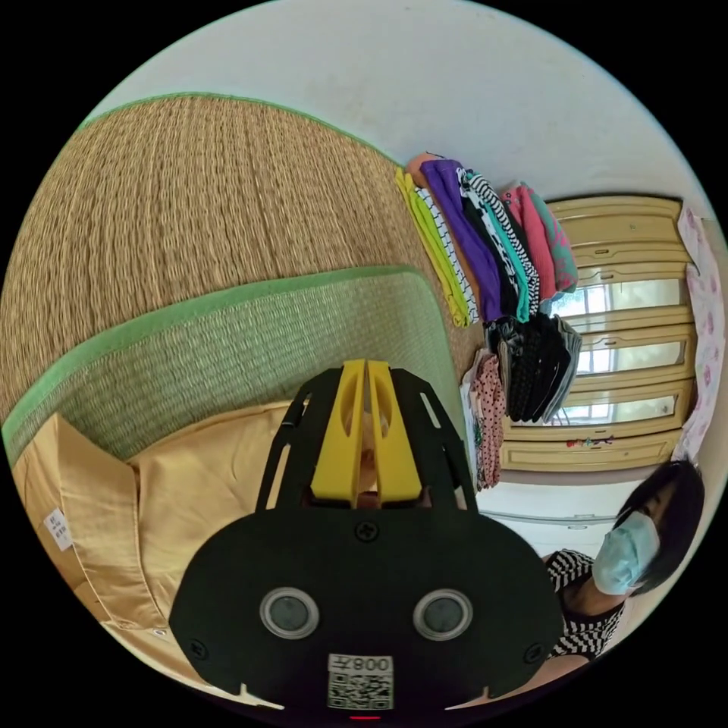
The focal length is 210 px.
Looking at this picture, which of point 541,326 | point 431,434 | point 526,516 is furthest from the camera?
point 526,516

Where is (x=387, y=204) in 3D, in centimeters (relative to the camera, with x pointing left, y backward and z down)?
(-3.5, -29.9, -28.1)

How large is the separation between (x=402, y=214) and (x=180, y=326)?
0.393 m

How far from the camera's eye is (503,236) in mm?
323

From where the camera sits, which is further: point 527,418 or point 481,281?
point 527,418

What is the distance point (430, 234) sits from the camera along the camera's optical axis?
37.6 cm

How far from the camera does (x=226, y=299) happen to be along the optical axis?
5.01 inches

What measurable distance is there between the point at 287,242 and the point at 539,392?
2.985 feet

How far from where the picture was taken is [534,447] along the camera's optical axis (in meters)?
1.146

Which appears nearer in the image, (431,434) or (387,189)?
(431,434)

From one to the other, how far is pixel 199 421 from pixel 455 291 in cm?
49.3

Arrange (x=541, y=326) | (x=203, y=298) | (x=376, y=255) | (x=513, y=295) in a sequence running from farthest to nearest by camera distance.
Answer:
(x=541, y=326), (x=513, y=295), (x=376, y=255), (x=203, y=298)

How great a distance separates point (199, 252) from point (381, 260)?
22.5cm

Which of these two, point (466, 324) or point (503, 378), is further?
point (503, 378)

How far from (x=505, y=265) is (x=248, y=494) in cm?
52.8

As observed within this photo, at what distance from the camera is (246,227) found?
0.445ft

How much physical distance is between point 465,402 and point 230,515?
18.91 inches

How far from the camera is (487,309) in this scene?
0.408m

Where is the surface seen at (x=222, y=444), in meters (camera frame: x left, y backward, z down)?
(0.091, -0.111, 0.047)

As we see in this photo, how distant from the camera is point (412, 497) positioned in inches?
2.37

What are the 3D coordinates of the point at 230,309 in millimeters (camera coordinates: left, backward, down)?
(97, -130, -42)

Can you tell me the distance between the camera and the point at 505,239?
0.324 metres

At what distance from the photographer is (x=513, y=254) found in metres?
0.333
